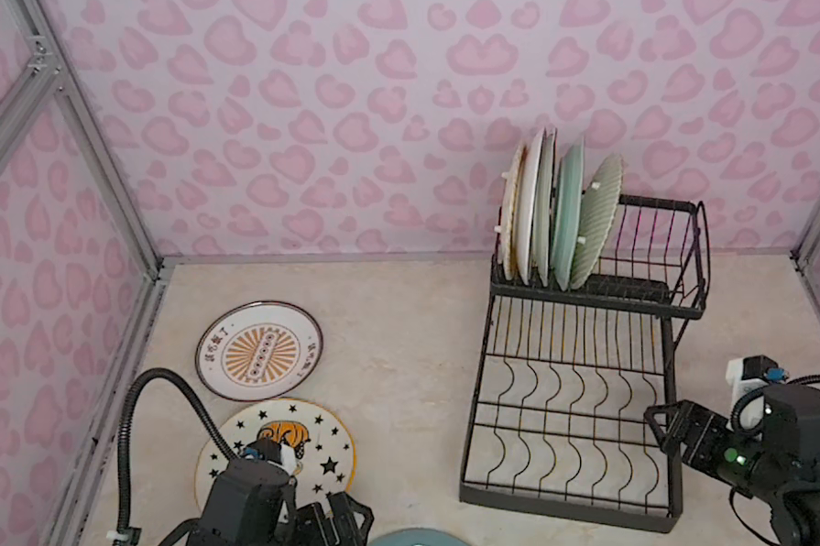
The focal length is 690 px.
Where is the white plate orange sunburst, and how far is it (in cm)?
(250, 350), 109.4 cm
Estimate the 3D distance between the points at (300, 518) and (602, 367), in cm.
54.9
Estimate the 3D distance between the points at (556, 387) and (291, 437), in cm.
39.7
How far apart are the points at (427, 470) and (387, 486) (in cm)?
6.0
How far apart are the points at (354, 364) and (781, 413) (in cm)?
63.1
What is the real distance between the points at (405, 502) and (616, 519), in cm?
28.2
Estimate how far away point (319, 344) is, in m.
1.086
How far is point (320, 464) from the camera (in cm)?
96.5
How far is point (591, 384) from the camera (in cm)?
104.4
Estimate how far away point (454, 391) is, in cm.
104.8
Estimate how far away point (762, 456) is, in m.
0.706
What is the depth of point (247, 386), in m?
1.053
